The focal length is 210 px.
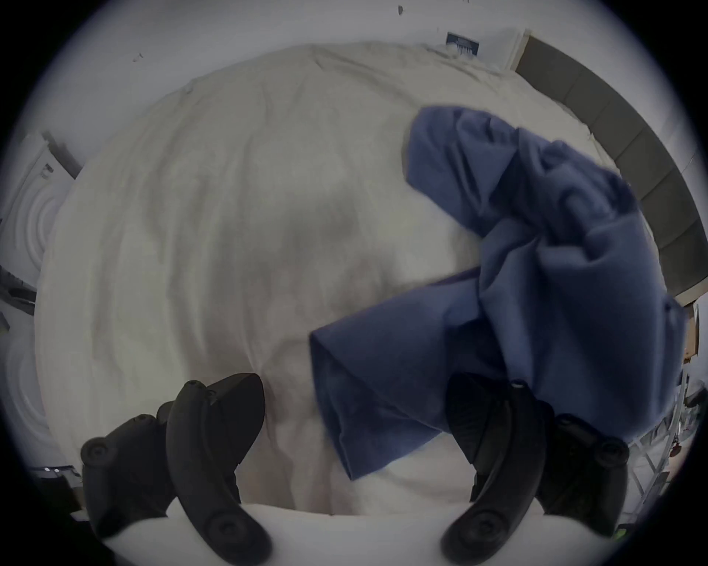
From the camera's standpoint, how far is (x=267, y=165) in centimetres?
12.7

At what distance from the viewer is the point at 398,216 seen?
117mm

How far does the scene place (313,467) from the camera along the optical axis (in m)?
0.073

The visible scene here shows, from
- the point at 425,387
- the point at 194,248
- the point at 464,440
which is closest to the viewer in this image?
the point at 464,440

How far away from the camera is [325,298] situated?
0.100 metres

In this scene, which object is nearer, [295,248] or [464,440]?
[464,440]

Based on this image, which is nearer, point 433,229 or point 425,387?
point 425,387

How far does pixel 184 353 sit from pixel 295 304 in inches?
2.90

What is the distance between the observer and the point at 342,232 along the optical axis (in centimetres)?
11.2

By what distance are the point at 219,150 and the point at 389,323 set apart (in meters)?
0.197

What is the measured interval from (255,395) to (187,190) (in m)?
0.158

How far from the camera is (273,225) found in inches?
4.37

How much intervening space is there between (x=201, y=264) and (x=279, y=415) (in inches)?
3.68

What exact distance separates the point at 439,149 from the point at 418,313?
123 mm

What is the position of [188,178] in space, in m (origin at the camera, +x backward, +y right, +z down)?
(-0.126, -0.139, -0.089)

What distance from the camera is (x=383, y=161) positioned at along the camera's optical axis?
5.19 inches

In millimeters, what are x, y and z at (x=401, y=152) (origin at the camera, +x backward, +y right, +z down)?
(-136, 35, -99)

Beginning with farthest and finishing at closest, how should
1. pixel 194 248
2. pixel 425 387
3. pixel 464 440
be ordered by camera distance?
pixel 194 248, pixel 425 387, pixel 464 440

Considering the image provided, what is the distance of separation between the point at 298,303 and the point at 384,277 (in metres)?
0.044

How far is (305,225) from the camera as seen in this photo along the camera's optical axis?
0.112 metres

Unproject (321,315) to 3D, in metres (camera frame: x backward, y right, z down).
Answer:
(-0.097, -0.015, 0.015)

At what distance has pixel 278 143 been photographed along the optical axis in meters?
0.137

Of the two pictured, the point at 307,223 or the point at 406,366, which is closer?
the point at 406,366
